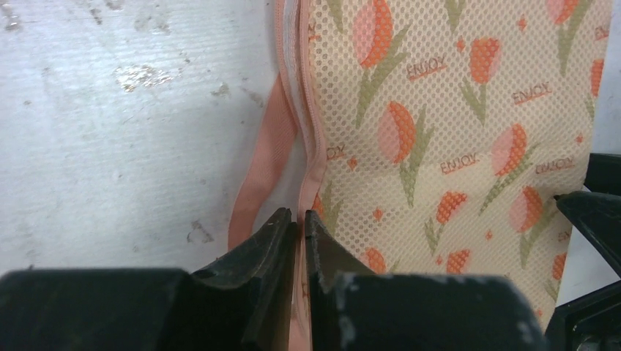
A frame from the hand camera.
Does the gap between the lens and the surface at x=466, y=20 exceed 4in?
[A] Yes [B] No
A
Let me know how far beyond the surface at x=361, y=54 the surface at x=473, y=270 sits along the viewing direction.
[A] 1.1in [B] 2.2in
B
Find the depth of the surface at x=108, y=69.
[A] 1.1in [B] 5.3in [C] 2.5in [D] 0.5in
B
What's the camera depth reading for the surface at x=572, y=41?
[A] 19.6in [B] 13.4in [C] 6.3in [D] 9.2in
C
